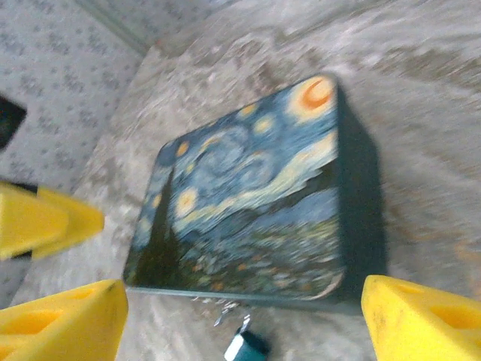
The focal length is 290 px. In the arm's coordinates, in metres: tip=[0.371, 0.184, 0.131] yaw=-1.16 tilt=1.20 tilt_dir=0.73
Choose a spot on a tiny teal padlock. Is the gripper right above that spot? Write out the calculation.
Tiny teal padlock: at (248, 346)
Where the gripper would land: (371, 335)
Gap right in the image: about -0.074 m
Gap up in the image: about 0.000 m
Image right, in the arm's axes = (cos(yaw), sin(yaw)) = (cos(-1.16), sin(-1.16)) = (0.399, -0.917)
Image up, in the arm's axes = (-sin(yaw), cos(yaw)) = (0.917, 0.399)
Move = gap right * image right + gap up * image up = -0.074 * (0.399, -0.917) + 0.000 * (0.917, 0.399) = (-0.030, 0.068) m
Target = tip + move = (0.371, 0.184) + (-0.030, 0.068) = (0.341, 0.252) m
Distance to move = sqrt((-0.030)^2 + 0.068^2) = 0.074 m
Lined up (within 0.02 m)? 0.074 >= 0.02, so no
